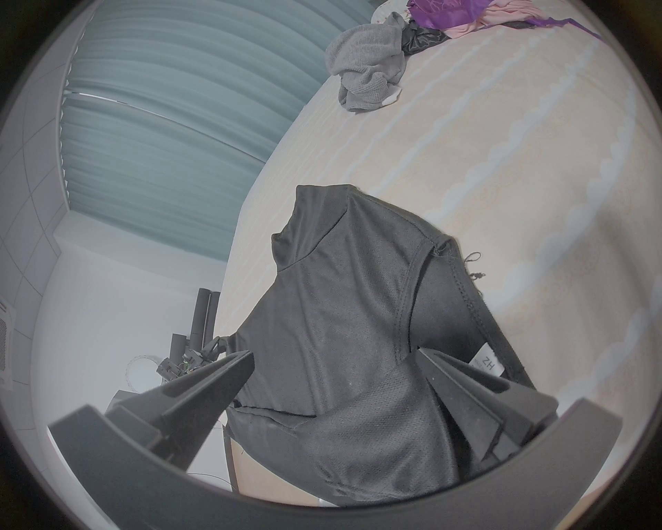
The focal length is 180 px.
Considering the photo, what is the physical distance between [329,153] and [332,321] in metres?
0.31

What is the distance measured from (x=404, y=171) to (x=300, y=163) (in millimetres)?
363

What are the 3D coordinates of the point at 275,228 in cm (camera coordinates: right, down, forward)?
(-13.3, -8.9, 41.9)

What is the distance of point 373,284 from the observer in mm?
151

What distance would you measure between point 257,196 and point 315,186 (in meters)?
0.68

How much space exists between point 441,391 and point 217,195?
2.05 metres

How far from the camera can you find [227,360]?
0.240ft

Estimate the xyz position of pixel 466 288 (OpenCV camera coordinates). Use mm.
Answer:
(85, 15, 95)

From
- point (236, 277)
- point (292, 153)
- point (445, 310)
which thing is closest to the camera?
point (445, 310)

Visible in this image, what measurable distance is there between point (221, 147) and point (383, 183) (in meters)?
1.63

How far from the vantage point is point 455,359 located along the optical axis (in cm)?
6.7

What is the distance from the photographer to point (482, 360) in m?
0.07

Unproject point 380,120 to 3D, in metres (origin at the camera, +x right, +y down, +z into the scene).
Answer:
(0.075, -0.219, 0.219)

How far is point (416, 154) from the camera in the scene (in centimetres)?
15.6

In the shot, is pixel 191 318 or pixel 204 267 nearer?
pixel 191 318

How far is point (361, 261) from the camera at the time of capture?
16.7 cm

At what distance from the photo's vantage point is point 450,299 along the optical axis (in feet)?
0.33

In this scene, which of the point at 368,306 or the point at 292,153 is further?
the point at 292,153

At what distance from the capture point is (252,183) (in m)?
1.54

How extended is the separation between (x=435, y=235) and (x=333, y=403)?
165 mm

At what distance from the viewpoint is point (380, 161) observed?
0.20 m

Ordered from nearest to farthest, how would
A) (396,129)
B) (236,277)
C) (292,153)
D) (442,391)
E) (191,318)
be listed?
(442,391) < (396,129) < (292,153) < (236,277) < (191,318)

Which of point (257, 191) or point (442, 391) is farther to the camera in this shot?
point (257, 191)
